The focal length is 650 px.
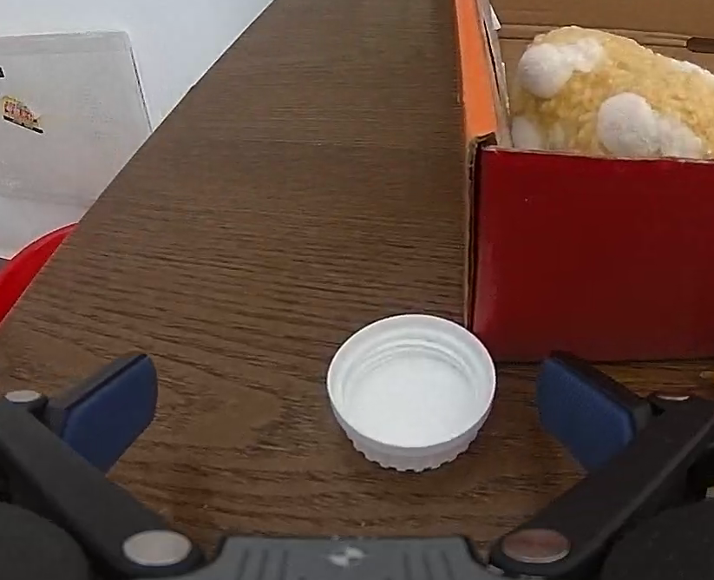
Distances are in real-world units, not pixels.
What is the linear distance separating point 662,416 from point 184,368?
13.9 cm

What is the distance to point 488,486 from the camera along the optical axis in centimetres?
15.6

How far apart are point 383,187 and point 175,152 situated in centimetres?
9.9

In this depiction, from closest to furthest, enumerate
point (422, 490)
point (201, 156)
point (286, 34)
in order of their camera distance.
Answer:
1. point (422, 490)
2. point (201, 156)
3. point (286, 34)

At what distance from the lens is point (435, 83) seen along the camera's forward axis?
0.305 m

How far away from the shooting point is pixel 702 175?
12.3cm

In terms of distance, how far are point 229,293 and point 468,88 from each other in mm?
107

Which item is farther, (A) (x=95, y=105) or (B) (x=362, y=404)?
(A) (x=95, y=105)

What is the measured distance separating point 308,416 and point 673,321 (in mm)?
102

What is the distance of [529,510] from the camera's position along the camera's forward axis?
0.150 metres

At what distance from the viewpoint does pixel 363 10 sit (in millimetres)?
381

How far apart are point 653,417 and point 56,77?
0.995 m

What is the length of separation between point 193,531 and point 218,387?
46 millimetres

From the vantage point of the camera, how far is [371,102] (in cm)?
29.4

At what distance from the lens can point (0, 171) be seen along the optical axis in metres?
1.069

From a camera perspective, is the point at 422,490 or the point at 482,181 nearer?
the point at 482,181

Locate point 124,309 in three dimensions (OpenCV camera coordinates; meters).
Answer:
(-0.078, 0.008, 0.209)

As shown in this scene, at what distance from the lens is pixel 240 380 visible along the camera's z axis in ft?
0.610

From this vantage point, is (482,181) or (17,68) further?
(17,68)

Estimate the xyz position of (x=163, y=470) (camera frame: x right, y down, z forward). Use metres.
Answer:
(-0.051, 0.050, 0.166)

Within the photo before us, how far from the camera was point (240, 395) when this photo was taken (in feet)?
0.600

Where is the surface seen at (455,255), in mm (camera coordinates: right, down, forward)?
(33, -11, 217)

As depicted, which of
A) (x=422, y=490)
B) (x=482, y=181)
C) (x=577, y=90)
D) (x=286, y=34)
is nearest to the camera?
(x=482, y=181)
